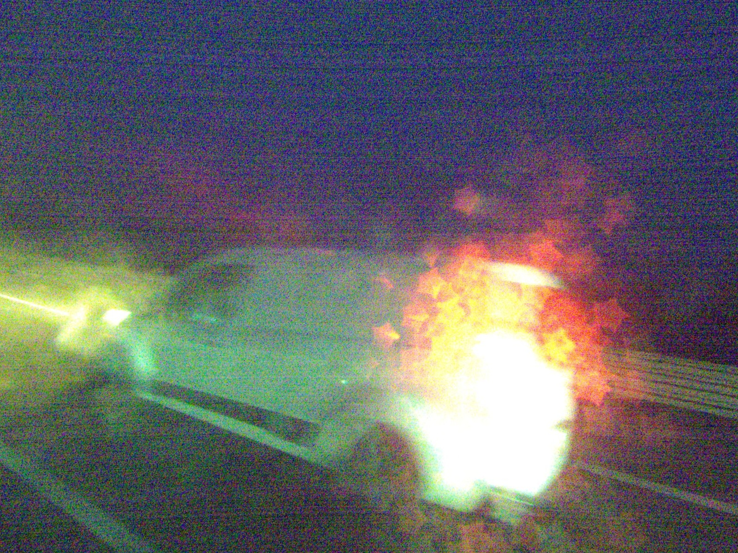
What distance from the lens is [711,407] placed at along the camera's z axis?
675 centimetres

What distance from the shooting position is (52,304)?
39.8 feet

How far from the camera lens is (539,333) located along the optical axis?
8.13 feet

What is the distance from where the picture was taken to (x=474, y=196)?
2713 mm

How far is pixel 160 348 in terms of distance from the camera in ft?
13.5

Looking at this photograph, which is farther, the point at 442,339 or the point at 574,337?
the point at 442,339

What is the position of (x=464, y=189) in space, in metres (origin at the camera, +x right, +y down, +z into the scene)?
(0.58, -0.51, 2.79)

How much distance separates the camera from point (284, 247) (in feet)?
11.5

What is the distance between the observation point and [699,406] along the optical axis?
6868 mm

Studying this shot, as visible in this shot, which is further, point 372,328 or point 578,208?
point 372,328

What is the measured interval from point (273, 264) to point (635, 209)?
2504 millimetres

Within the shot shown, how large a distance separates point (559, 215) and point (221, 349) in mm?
2693

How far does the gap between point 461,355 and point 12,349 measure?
699cm

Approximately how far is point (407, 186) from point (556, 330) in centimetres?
130

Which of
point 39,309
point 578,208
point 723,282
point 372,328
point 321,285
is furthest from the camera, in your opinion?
point 723,282

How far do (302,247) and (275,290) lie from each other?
15.4 inches

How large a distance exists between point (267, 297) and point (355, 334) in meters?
0.91

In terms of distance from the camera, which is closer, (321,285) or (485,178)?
(485,178)

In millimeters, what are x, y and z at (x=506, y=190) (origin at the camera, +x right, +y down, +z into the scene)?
(790, -476, 2624)

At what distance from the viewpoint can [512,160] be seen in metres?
2.55

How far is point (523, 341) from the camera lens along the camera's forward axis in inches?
97.8

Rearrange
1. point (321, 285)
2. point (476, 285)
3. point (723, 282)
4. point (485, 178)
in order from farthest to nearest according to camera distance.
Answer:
point (723, 282) > point (321, 285) > point (476, 285) > point (485, 178)

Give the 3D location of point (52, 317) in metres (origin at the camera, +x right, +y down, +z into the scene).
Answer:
(-7.50, 0.93, 10.76)
